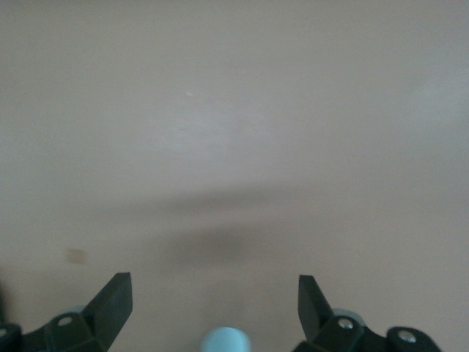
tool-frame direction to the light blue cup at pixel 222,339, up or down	down
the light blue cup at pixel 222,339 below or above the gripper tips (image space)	below
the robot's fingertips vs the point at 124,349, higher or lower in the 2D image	higher
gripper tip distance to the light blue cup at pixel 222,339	14.6in
